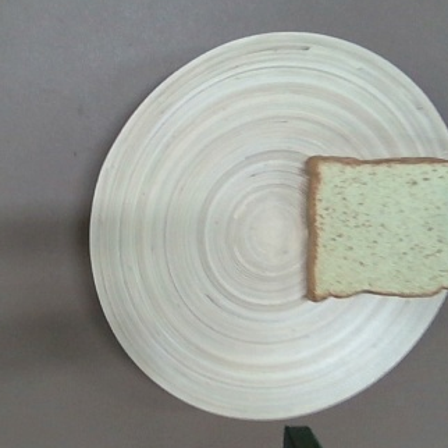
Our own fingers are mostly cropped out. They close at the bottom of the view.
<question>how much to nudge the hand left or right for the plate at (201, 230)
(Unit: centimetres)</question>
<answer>4 cm to the right.</answer>
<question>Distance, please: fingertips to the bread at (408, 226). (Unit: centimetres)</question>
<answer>It's 33 cm.</answer>
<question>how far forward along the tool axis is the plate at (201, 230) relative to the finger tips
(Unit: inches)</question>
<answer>10 in from the fingertips.</answer>
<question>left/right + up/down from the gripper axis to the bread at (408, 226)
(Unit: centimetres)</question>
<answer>Move the gripper 20 cm to the right and 5 cm up.</answer>
